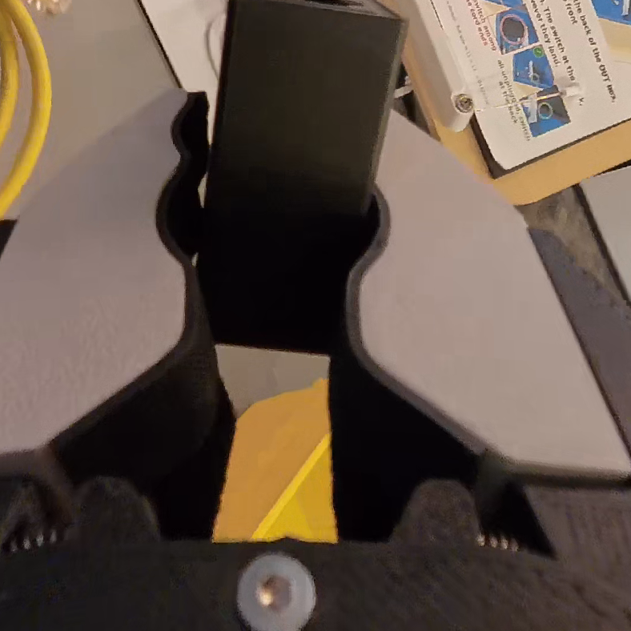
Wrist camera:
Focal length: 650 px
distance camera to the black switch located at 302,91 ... 8 cm
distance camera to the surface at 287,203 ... 9 cm
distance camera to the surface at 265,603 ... 6 cm
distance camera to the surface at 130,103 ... 39 cm
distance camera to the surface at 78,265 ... 8 cm
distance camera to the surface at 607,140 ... 43 cm
